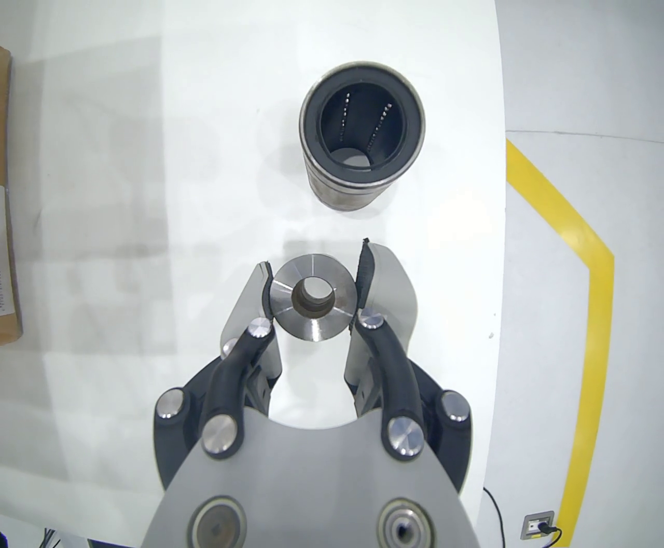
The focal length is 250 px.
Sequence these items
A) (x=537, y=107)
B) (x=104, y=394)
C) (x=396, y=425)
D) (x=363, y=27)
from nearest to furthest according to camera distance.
(x=396, y=425)
(x=363, y=27)
(x=104, y=394)
(x=537, y=107)

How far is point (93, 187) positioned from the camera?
172 mm

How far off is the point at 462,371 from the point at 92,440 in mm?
303

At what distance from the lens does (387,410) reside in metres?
0.06

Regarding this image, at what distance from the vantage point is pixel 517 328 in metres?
0.79

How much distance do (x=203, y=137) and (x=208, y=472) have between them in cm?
18.7

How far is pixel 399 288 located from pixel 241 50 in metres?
0.19

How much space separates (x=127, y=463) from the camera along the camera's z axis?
0.19m

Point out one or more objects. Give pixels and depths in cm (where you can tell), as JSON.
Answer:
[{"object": "silver metal bushing", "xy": [314, 297]}, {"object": "dark linear bearing", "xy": [361, 155], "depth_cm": 16.5}]

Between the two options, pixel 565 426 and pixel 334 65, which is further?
pixel 565 426

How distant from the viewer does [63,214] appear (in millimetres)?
173

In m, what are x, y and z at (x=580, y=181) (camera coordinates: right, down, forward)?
(0.882, -0.287, 0.769)

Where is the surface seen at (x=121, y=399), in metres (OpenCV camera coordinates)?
(-0.159, 0.106, 0.185)

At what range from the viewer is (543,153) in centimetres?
76.7

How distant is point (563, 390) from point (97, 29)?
4.480 ft

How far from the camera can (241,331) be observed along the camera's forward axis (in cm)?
9.2

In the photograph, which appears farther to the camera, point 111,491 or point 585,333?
point 585,333

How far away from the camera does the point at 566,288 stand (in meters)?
0.78
